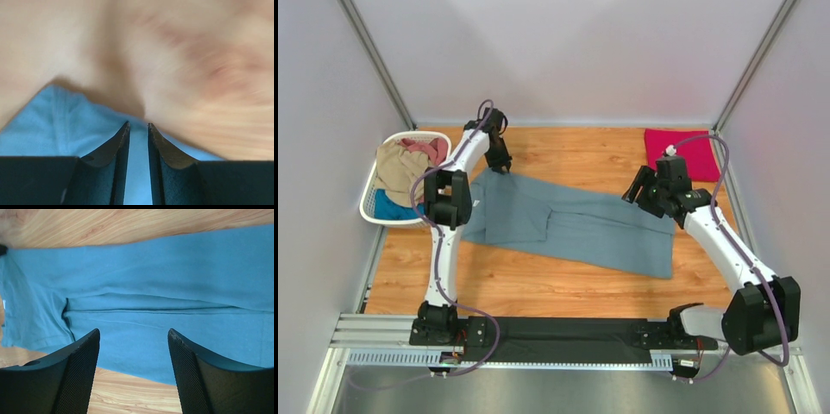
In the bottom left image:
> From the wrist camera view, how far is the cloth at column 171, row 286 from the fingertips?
14.5 cm
